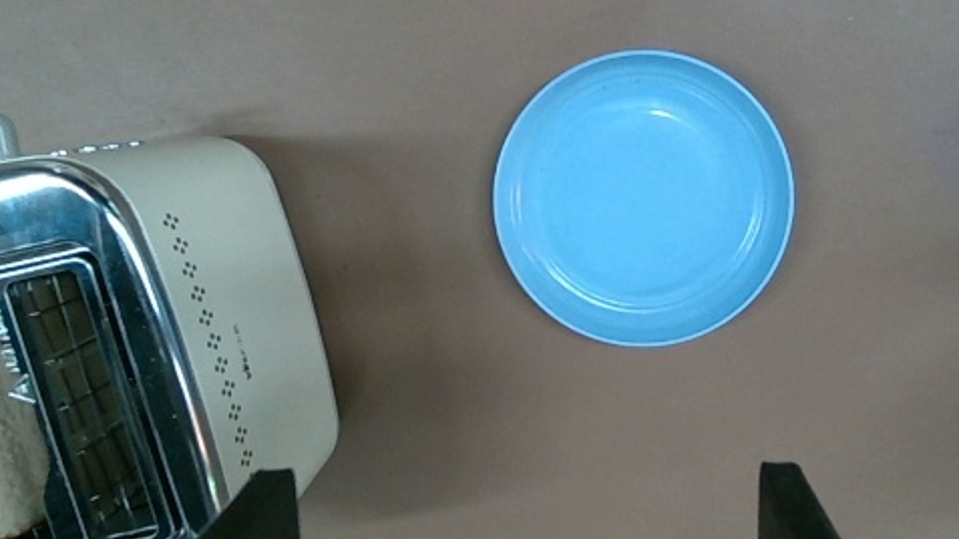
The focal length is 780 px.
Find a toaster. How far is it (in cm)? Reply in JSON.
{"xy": [131, 274], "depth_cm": 36.6}
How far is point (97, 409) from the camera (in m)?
0.396
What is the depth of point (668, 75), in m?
0.515
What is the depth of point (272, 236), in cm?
50.0
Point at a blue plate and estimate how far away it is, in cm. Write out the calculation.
Pixel: (646, 190)
Edge pixels: (495, 198), (793, 198)
Span in pixels = 793 - 495 = 298 px
Physical span: about 19.8 cm
Depth = focal length * physical span / span in pixels = 780 * 19.8 / 298 = 51.8 cm
